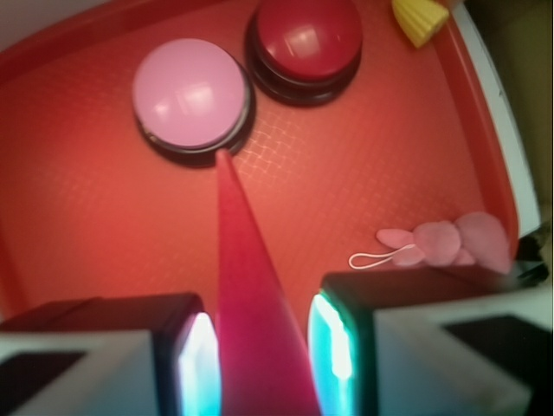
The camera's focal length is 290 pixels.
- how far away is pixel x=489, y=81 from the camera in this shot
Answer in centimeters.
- I'd estimate 23.2 centimeters.
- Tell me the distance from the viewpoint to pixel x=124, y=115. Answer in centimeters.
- Looks like 20.3 centimeters.
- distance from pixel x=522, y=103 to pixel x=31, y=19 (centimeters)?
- They're about 40.8 centimeters apart.
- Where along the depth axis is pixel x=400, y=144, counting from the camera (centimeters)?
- Maybe 21.8 centimeters.
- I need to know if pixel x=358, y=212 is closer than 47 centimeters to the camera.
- yes
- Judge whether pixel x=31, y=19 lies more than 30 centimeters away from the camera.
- no
